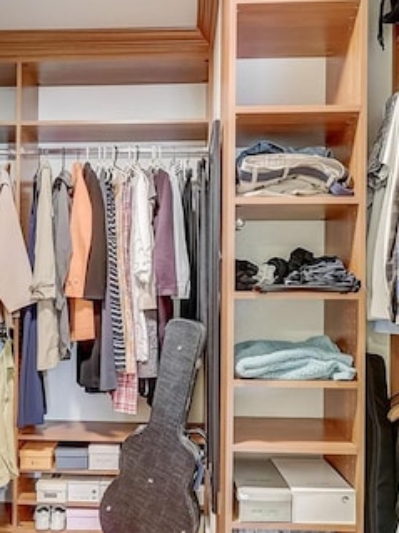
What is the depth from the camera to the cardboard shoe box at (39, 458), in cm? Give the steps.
Edge pixels: (18, 457), (54, 457)
True size across the line of sight ≈ 17.2 cm
Size in the image = 54 - 18 = 36 px
Focal length ≈ 520 px
Distance = focal length × true size / size in the image = 520 × 17.2 / 36 = 248.4 cm
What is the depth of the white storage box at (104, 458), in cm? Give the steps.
Edge pixels: (87, 457), (119, 456)
True size across the line of sight ≈ 15.0 cm
Size in the image = √((119 - 87)² + (457 - 456)²) = 32 px
Distance = focal length × true size / size in the image = 520 × 15.0 / 32 = 243.8 cm
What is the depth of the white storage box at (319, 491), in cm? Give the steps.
Edge pixels: (272, 458), (355, 522)
True size across the line of sight ≈ 29.7 cm
Size in the image = √((355 - 272)² + (522 - 458)²) = 105 px
Distance = focal length × true size / size in the image = 520 × 29.7 / 105 = 147.1 cm
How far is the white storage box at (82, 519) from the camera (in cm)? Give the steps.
Edge pixels: (65, 520), (99, 520)
True size across the line of sight ≈ 16.3 cm
Size in the image = 99 - 65 = 34 px
Distance = focal length × true size / size in the image = 520 × 16.3 / 34 = 249.3 cm
